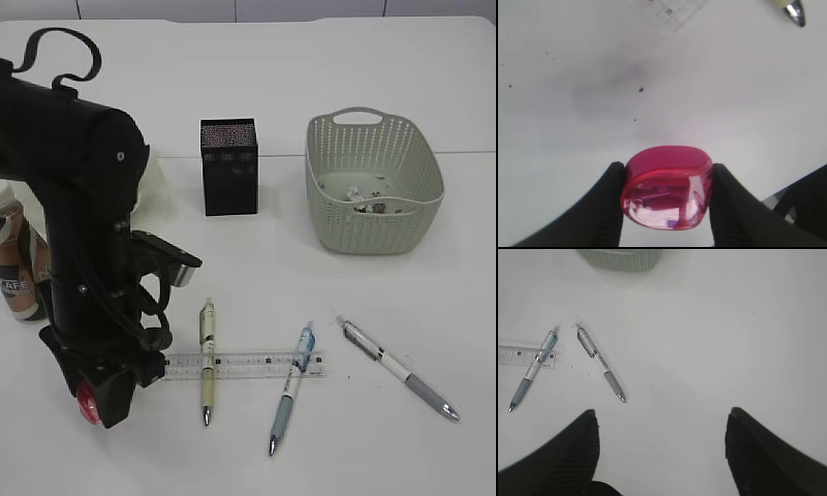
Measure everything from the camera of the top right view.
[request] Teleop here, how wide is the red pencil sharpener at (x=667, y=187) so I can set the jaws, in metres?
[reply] The red pencil sharpener at (x=667, y=187) is roughly 0.036 m across.
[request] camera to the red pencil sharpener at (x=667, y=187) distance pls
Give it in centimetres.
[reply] The red pencil sharpener at (x=667, y=187) lies at roughly 10.2 cm from the camera.
